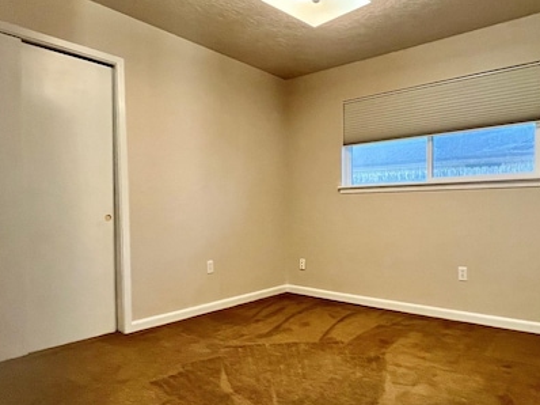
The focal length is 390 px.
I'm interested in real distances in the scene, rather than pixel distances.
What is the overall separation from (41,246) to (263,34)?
233 centimetres

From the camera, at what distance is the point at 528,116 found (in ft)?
9.12

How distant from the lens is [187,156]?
3.57m

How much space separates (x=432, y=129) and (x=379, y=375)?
218 cm

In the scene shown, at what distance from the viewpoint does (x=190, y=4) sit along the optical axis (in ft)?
9.66

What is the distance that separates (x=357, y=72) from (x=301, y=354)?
2753mm

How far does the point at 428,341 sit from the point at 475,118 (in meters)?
1.83

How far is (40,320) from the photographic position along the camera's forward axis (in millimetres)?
2778

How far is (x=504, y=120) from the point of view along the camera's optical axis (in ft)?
9.50

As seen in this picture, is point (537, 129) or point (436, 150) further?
point (436, 150)

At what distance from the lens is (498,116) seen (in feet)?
9.59

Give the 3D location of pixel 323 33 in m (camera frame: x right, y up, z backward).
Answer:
(0.46, 1.39, -3.26)

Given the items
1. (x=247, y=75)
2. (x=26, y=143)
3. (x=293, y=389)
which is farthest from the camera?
(x=247, y=75)

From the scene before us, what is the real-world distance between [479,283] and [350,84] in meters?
2.27

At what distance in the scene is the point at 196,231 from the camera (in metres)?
3.61

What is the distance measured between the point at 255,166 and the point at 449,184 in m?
1.96

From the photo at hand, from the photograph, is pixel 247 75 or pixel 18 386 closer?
pixel 18 386

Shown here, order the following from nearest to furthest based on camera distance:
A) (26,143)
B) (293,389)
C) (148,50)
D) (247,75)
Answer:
(293,389)
(26,143)
(148,50)
(247,75)

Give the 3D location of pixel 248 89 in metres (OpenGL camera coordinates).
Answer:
(-0.19, 1.15, -4.11)

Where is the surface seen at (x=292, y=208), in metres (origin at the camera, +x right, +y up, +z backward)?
(0.28, -0.08, -4.44)

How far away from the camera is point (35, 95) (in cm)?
282

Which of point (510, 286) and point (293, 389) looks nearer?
point (293, 389)

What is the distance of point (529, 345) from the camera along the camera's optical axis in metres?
2.44
